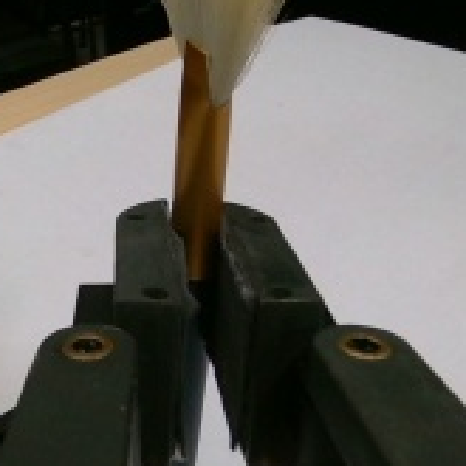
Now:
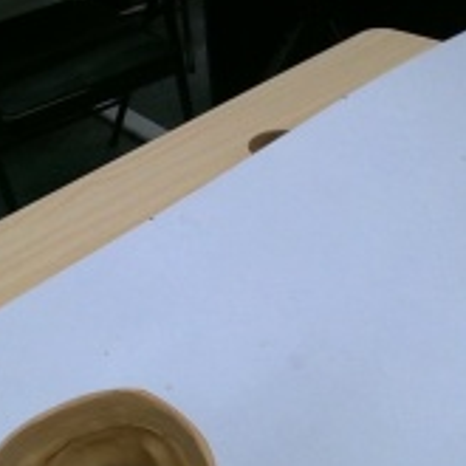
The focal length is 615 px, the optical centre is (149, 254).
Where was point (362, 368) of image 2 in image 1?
hidden
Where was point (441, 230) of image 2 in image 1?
[249, 156]
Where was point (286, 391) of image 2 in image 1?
[74, 274]
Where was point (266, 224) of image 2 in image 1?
[89, 150]
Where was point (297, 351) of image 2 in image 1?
[93, 244]
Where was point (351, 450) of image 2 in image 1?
hidden
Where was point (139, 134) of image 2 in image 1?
hidden
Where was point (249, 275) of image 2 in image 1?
[63, 187]
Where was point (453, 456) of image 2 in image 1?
hidden
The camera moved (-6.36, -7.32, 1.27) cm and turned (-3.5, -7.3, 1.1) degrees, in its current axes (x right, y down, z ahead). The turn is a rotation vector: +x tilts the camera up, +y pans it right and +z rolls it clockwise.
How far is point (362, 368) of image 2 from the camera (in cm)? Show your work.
Match in image 1: hidden, so can't triangulate
Estimated depth ≈ 29.7 cm
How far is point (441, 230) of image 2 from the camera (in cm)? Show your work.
Match in image 1: (249, 156)
Lens distortion: small
With the camera's turn undone = (249, 156) rotated by (3.5, 7.3, -1.1) degrees = (331, 111)
Parallax in y = 111 - 230 = -119 px
Pixels from centre = 111 - 254 = -143 px
Depth = (focal length * move down - pixels from centre * move ahead) / parallax = (615 * (-7.32) - (-143) * 1.27) / (-119) = (-4501.8 - (-181.61)) / (-119) = -4320.19 / (-119) = 36.3 cm
